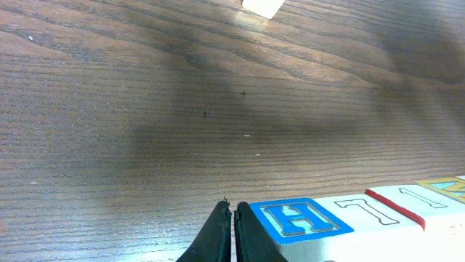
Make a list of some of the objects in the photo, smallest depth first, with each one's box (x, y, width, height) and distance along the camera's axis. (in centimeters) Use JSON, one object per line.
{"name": "white letter block", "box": [250, 194, 174, 68], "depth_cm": 8.6}
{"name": "white letter block", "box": [365, 185, 100, 77], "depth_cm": 9.2}

